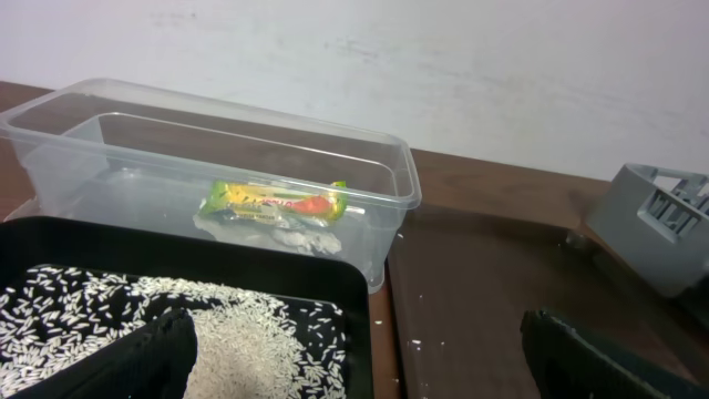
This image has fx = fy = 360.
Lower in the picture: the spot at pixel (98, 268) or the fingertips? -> The fingertips are lower in the picture.
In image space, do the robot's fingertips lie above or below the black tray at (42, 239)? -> In the image, the robot's fingertips are below the black tray at (42, 239).
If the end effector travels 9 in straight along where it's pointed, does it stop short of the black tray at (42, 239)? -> no
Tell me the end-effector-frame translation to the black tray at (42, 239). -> The gripper should go 238 mm left, 74 mm down and 158 mm forward.
